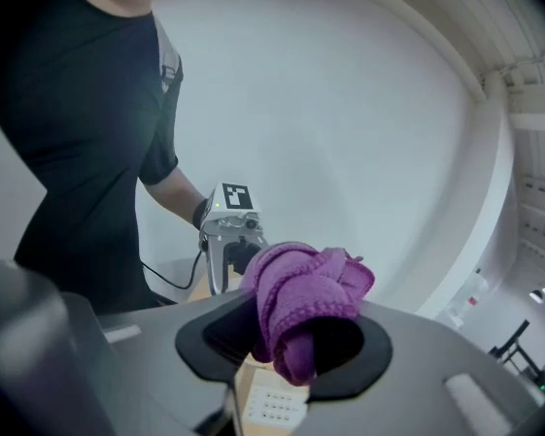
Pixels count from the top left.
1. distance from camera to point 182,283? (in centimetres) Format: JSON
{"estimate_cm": 85.5}
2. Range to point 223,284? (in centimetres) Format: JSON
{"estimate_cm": 17.7}
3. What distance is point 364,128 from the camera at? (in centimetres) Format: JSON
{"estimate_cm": 55.7}
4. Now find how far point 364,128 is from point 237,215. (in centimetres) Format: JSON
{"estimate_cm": 72.0}
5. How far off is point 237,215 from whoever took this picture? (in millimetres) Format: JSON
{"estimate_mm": 237}
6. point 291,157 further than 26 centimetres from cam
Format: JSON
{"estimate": true}
